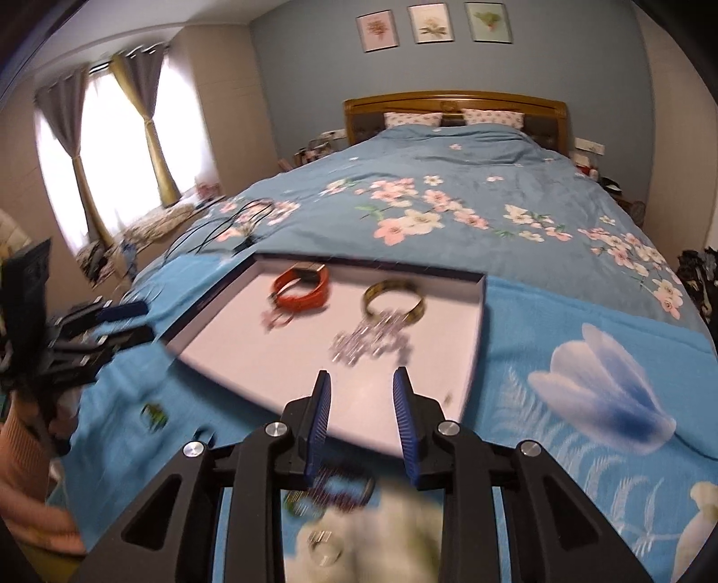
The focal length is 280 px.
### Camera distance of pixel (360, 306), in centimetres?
28.0

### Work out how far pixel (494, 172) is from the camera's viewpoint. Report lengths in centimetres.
94.2

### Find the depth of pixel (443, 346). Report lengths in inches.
8.8

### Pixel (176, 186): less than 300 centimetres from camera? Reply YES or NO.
YES.

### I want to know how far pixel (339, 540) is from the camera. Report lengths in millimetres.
121

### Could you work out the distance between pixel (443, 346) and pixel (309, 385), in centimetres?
11.6

